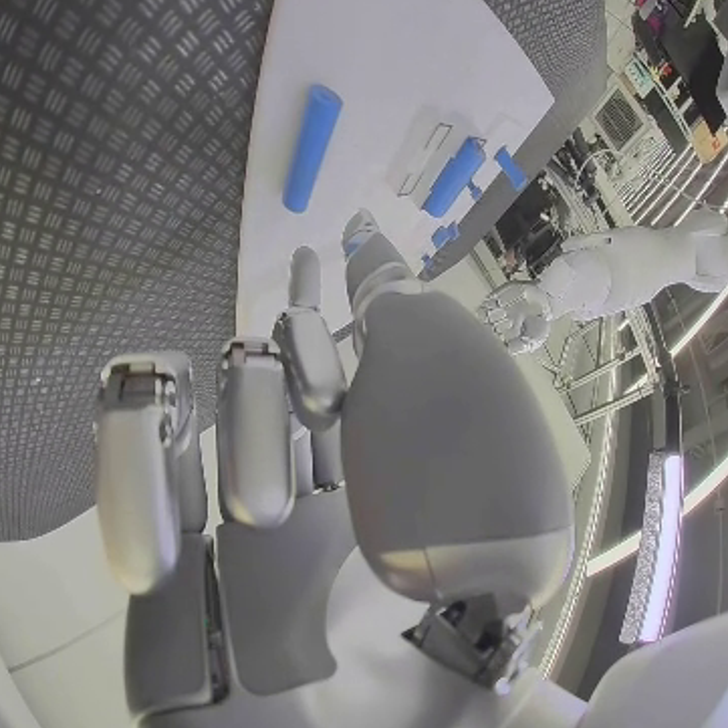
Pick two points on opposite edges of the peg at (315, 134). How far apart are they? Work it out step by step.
Actual span: about 5.0 cm
Opposite edges: (296, 213), (327, 88)
Span in pixels = sqrt((327 - 296)^2 + (213 - 88)^2) = 129 px
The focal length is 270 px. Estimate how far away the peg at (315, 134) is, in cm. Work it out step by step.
Distance = focal length * actual span / span in pixels = 270 * 5.0 / 129 = 10.5 cm
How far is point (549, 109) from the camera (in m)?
0.279
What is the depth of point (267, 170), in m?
0.118
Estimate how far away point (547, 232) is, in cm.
143.0
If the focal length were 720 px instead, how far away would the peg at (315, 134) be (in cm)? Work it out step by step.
Distance = focal length * actual span / span in pixels = 720 * 5.0 / 129 = 27.9 cm
